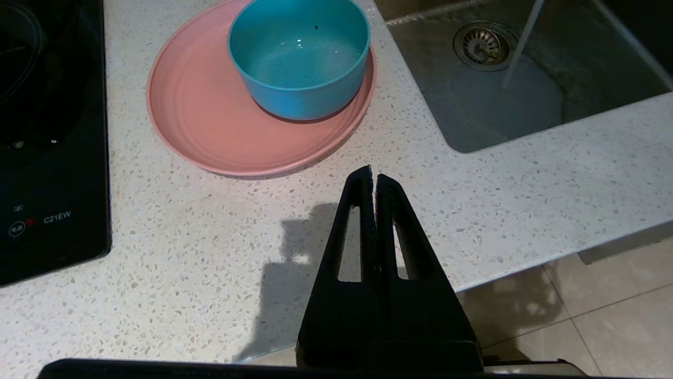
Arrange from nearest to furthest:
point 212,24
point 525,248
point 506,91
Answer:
point 525,248
point 212,24
point 506,91

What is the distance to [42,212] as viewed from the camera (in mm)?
282

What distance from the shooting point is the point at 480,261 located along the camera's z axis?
0.255 metres

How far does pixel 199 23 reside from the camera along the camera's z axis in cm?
34.3

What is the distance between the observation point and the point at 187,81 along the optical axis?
0.327 m

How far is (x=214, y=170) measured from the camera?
27.6 centimetres

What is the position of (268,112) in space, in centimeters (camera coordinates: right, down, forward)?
(-6.4, -7.5, 31.5)

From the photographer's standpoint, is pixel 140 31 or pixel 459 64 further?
pixel 459 64

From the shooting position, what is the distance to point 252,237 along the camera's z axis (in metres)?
0.272

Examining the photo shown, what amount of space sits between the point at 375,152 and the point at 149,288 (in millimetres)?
209

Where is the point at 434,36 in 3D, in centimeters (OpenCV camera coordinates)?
(17.1, -28.0, 61.1)

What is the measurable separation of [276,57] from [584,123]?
284 mm

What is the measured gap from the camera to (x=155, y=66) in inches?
12.52

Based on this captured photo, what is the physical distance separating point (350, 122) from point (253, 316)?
172 mm

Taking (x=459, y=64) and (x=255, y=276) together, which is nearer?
(x=255, y=276)

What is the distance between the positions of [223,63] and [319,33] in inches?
3.86

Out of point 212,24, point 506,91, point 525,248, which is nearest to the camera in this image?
point 525,248

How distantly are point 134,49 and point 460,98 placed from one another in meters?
0.458

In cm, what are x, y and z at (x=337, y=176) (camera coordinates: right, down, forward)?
(-0.1, -1.4, 28.8)

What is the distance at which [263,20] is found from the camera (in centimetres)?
30.8

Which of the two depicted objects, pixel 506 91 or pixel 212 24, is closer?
pixel 212 24

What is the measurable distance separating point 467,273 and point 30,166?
379 mm

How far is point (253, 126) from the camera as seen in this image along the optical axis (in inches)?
12.23
